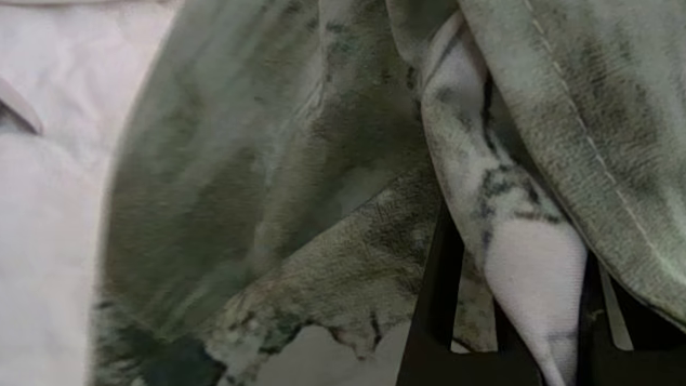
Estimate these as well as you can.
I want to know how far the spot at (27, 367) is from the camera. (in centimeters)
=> Around 50.7 cm.
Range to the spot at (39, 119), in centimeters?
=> 69.2 cm or so.
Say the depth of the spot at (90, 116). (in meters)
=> Around 0.721 m.
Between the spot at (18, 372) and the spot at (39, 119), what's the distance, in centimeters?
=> Close to 27.4 cm.
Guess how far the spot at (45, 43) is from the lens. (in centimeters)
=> I'd estimate 78.5 cm.
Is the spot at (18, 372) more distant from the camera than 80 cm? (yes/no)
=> No
